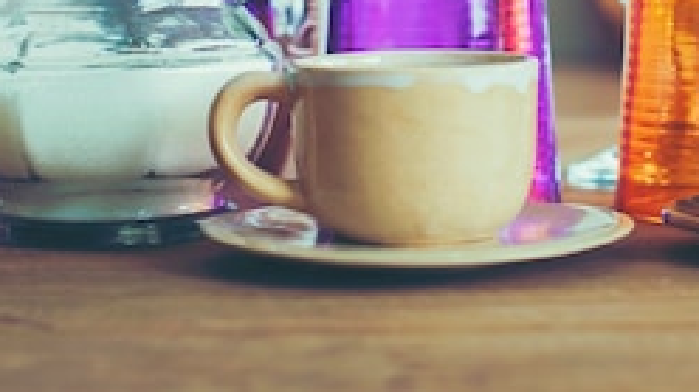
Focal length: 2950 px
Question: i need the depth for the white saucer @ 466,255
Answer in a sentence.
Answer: The distance from the camera to the white saucer @ 466,255 is 94.7 cm.

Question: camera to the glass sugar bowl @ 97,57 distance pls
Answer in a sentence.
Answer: The distance between the camera and the glass sugar bowl @ 97,57 comes out to 103.2 cm.

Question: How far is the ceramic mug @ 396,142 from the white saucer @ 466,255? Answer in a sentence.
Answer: The estimated distance from the white saucer @ 466,255 to the ceramic mug @ 396,142 is 4.3 cm.

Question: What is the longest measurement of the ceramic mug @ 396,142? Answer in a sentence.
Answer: End to end, the ceramic mug @ 396,142 spans about 10.6 cm.

